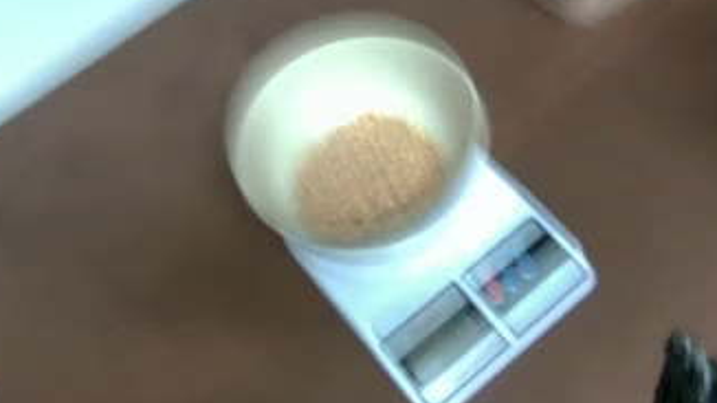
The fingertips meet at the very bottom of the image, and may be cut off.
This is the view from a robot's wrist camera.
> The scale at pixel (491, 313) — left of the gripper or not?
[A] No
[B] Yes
A
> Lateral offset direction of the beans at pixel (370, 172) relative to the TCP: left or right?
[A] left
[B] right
B
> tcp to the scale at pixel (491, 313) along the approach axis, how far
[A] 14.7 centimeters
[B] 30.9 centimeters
B
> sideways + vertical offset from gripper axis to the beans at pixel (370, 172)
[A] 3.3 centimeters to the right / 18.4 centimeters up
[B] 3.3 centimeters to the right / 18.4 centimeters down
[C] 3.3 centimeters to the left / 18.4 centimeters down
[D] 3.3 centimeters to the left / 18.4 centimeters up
B
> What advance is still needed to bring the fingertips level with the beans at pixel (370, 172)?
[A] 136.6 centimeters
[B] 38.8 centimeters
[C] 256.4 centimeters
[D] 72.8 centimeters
B
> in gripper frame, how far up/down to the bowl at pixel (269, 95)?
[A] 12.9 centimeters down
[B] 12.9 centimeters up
A
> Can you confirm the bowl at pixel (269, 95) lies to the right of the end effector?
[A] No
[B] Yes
A
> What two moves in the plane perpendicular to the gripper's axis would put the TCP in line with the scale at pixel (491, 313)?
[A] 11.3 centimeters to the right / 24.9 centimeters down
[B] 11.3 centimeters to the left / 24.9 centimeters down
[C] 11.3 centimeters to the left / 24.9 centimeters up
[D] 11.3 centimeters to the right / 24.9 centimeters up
A
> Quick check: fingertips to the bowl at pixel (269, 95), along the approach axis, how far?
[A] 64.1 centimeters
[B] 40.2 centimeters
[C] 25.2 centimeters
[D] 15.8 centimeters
B
